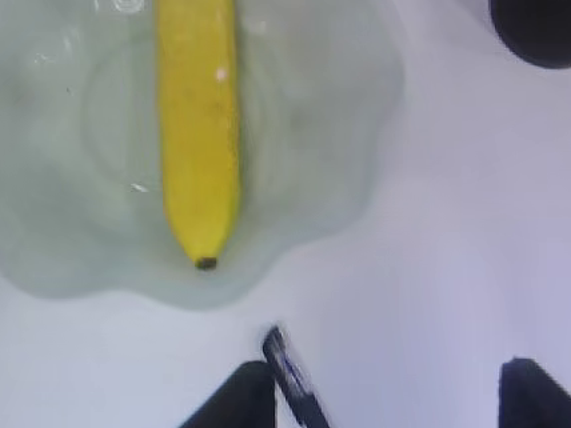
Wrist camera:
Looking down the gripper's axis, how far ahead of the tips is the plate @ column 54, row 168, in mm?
About 222 mm
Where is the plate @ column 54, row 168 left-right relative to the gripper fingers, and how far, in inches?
6.6 in left
